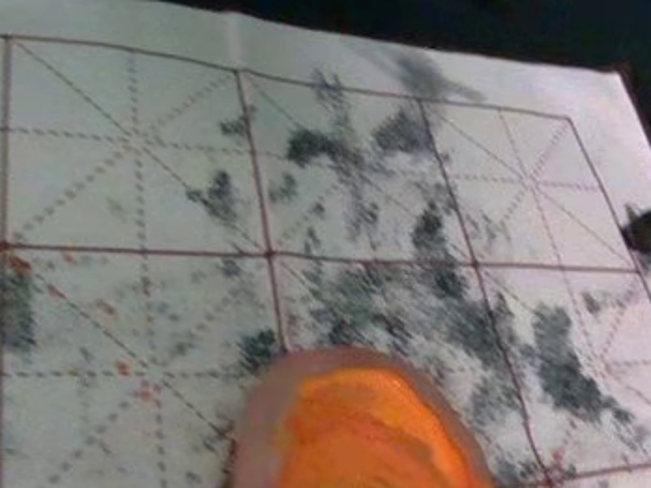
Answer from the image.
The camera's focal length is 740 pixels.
> What is the depth value of the point at [320, 23]?
about 15.2 inches
> Does the point at [73, 118] or the point at [92, 354] sit farther from the camera?
the point at [73, 118]
> Depth-wise, which is further back, the point at [154, 2] or the point at [32, 64]?
the point at [154, 2]
> How far from the camera would you say the point at [94, 204] is?
about 10.9 inches
